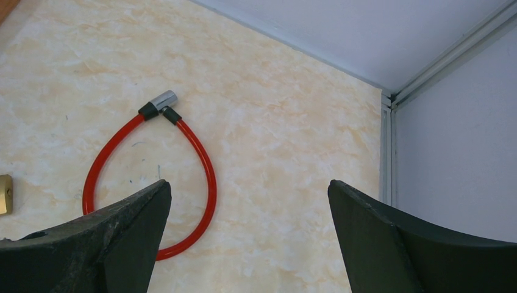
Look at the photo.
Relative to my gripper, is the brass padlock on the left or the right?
Left
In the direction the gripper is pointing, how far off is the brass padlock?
0.091 m
